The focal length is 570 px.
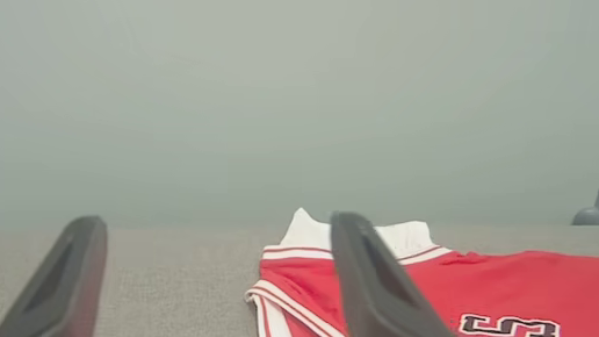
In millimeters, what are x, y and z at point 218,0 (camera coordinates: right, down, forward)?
(-105, -218, 746)

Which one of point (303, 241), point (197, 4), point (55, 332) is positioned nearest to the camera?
point (55, 332)

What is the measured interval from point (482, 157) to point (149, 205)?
504 mm

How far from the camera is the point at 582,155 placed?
915mm

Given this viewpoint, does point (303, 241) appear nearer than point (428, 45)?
Yes

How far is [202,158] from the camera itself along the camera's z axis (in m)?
0.831

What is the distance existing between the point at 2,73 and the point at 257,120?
356mm

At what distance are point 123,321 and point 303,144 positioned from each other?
0.497 meters

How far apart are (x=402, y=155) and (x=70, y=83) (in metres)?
0.487

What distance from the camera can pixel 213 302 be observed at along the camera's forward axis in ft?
1.351

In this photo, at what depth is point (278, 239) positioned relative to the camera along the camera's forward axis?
51.2cm

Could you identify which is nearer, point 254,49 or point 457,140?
point 254,49

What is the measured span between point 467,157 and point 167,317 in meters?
0.614

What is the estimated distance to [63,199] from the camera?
82.5 centimetres

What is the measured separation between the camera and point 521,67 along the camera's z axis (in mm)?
843

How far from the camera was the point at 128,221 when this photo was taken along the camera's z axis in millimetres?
853

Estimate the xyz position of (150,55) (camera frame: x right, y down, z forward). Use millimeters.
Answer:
(-201, -152, 760)

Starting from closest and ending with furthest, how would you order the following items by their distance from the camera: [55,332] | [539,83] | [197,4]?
[55,332] < [197,4] < [539,83]

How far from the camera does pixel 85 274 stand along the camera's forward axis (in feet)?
0.285

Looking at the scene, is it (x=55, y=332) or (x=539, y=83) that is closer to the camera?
(x=55, y=332)

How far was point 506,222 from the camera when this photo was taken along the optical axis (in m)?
0.946

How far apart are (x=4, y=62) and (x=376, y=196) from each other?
0.570 metres

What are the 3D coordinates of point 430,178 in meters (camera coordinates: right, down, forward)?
(0.195, 0.016, 0.895)
